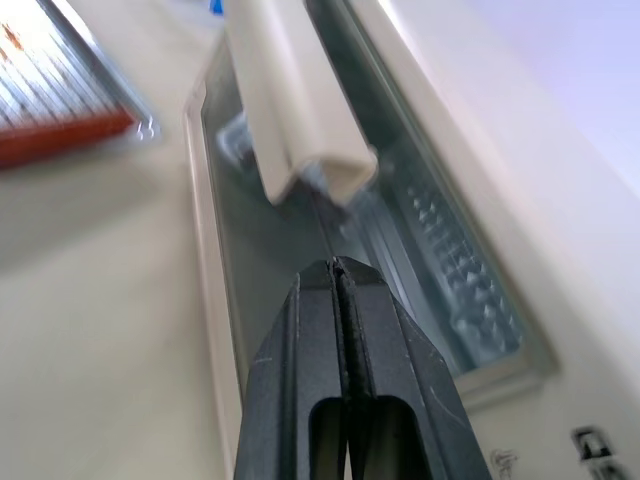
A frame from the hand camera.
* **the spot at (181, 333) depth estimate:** 24cm
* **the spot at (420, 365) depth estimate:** 6cm
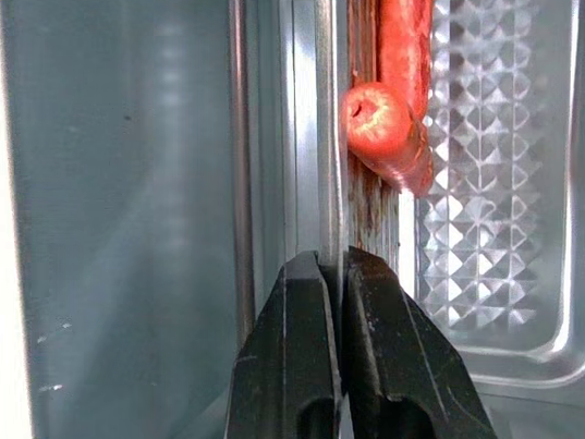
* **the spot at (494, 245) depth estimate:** 23cm
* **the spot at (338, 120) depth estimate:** 8cm
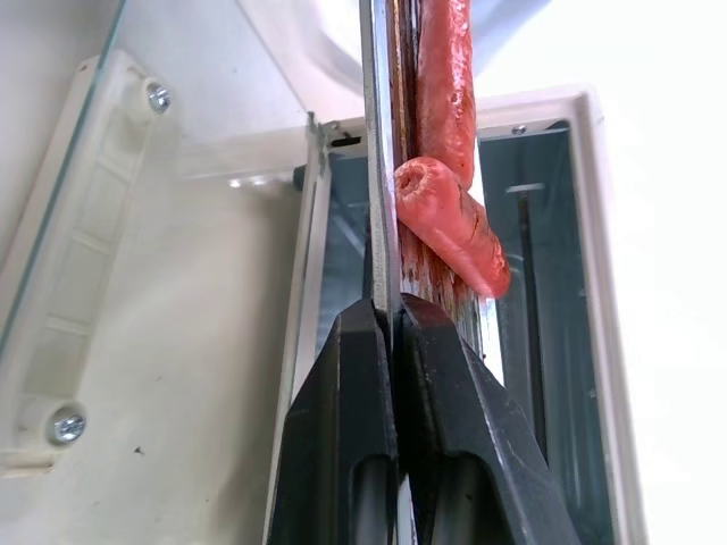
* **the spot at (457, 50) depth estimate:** 13cm
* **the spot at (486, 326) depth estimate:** 16cm
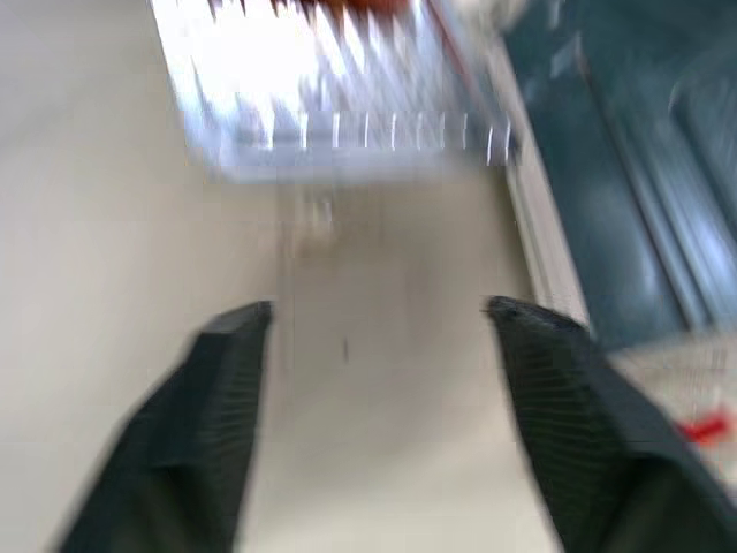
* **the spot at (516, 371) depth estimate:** 9cm
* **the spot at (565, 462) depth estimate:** 7cm
